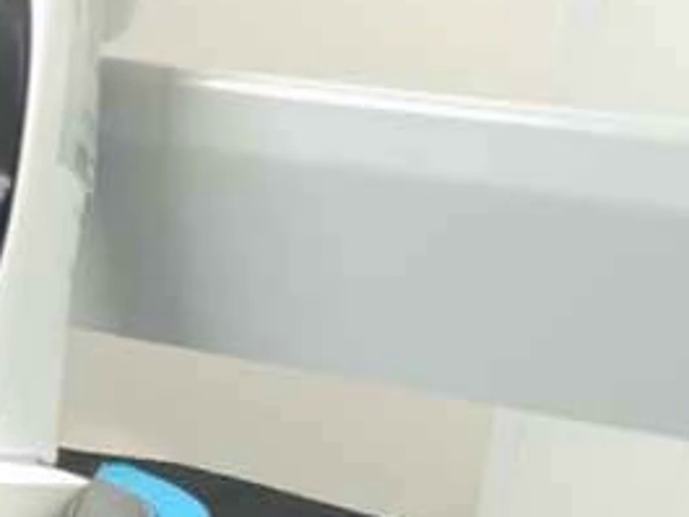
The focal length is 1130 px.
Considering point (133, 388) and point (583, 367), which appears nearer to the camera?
point (583, 367)

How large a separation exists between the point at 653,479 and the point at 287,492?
2.816ft

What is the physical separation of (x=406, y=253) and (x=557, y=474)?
25.5 cm

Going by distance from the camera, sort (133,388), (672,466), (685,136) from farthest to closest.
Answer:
(133,388) > (672,466) > (685,136)

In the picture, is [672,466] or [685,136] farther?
[672,466]

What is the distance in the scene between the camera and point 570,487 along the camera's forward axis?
0.418m

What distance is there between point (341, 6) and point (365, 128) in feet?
2.839

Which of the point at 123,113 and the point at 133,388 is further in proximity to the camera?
the point at 133,388

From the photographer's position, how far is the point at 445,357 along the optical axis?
204 mm

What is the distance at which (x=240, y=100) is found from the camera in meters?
0.210

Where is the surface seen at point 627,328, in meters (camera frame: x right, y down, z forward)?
(0.048, 0.012, 0.195)

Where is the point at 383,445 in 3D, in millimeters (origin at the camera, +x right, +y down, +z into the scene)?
(40, 189, 1128)

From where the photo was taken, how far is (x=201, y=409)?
1199 millimetres

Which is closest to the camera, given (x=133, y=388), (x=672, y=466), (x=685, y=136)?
(x=685, y=136)

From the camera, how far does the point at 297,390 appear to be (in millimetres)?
1150

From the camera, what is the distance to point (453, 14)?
3.324 feet

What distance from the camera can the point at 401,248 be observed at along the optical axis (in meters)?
0.203

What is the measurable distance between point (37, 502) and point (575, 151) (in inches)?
4.44

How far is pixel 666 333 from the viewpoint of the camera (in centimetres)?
19.3

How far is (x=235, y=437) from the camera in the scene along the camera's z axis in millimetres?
1197

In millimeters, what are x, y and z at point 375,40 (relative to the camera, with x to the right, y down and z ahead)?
(27, -192, 1041)
